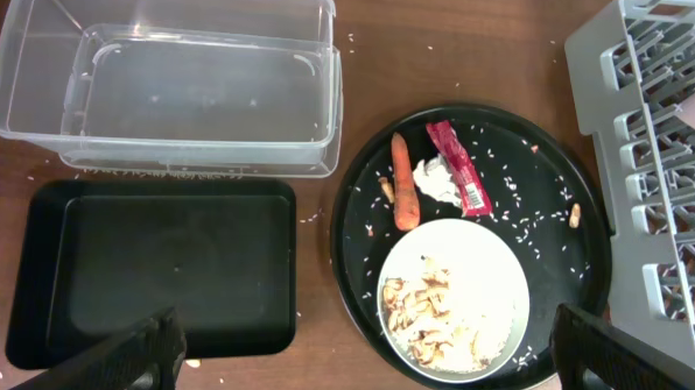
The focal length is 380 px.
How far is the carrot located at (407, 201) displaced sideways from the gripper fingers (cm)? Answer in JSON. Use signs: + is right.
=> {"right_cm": 4.4}
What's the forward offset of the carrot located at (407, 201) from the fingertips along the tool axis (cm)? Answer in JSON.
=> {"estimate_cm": 33.4}
